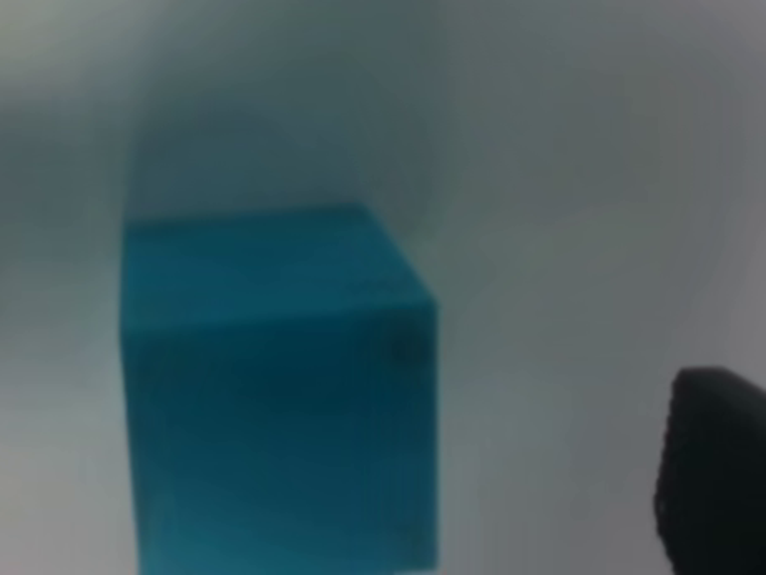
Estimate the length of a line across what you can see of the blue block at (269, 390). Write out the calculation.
Real span ≈ 3.9 cm
Endpoints: (127, 390), (436, 390)
Span in the image = 436 - 127 = 309 px
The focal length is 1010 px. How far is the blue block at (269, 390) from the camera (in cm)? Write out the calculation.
Depth = focal length * real span / span in the image = 1010 * 3.9 / 309 = 12.7 cm
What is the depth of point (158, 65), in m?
0.154
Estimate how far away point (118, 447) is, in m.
0.168
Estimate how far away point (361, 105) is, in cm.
16.0
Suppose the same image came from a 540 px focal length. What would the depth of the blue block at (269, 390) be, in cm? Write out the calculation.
Depth = focal length * real span / span in the image = 540 * 3.9 / 309 = 6.8 cm
